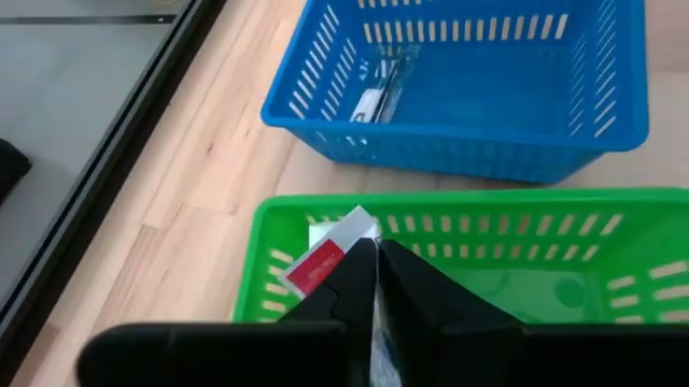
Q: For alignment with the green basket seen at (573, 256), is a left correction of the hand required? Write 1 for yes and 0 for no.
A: 0
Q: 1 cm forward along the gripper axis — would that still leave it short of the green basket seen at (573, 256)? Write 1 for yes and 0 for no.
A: 1
